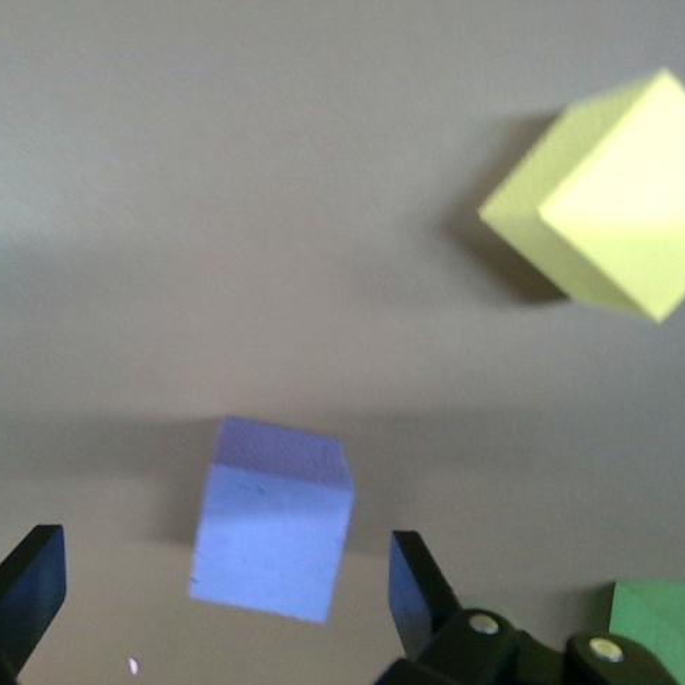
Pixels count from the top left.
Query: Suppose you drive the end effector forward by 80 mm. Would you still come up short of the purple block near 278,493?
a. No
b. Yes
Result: a
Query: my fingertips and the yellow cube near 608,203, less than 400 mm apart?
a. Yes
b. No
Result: a
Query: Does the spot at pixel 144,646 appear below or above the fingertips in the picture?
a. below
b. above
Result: a
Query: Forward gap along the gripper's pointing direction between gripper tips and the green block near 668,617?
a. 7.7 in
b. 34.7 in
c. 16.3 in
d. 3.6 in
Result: d
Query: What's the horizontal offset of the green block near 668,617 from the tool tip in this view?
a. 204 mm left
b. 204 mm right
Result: b
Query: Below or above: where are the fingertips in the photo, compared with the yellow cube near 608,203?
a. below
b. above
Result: a
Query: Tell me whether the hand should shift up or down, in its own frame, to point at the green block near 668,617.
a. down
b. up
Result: a
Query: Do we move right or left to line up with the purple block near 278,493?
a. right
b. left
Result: a
